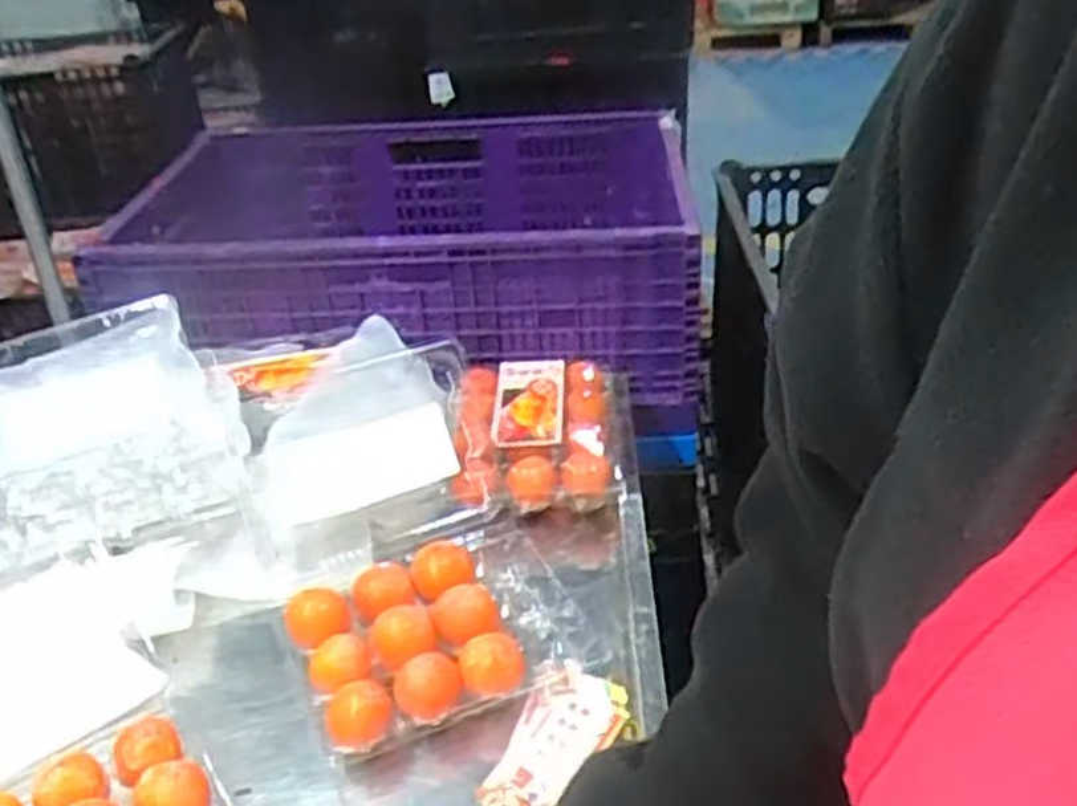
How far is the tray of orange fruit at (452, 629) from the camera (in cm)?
72.6
